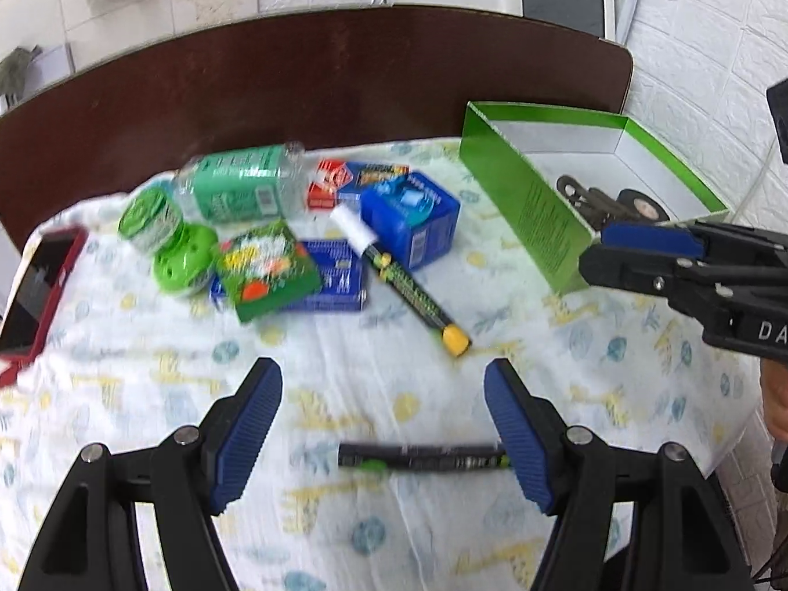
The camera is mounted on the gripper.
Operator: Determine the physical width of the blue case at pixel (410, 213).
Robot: 7.4 cm
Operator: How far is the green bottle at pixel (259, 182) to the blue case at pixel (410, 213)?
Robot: 12.7 cm
